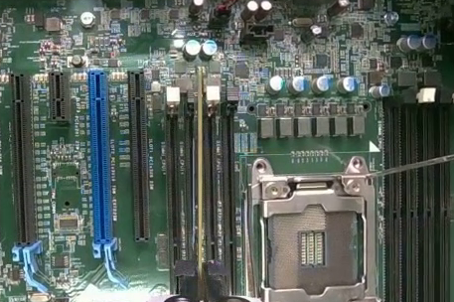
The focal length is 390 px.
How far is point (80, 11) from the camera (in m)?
0.21
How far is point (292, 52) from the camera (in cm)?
21.8
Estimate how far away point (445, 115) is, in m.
0.22
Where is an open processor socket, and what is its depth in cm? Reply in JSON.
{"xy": [312, 242], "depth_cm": 22.0}
